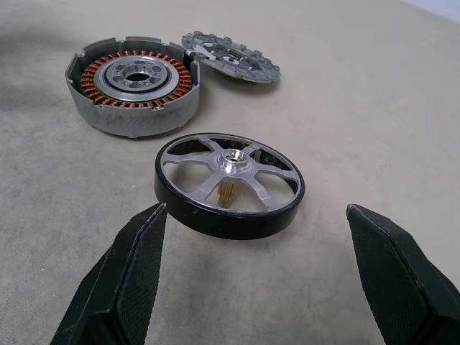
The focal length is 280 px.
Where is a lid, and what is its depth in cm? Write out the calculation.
Position in the image: (231, 57)
Edges: (183, 36), (278, 78)
Span in pixels = sqrt((278 - 183)**2 + (78 - 36)**2) = 104 px
Actual span ~ 9.3 cm
Distance from the camera = focal length * actual span / span in pixels = 280 * 9.3 / 104 = 25.0 cm
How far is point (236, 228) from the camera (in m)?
0.12
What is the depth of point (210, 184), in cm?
13.3
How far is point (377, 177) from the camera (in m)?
0.19
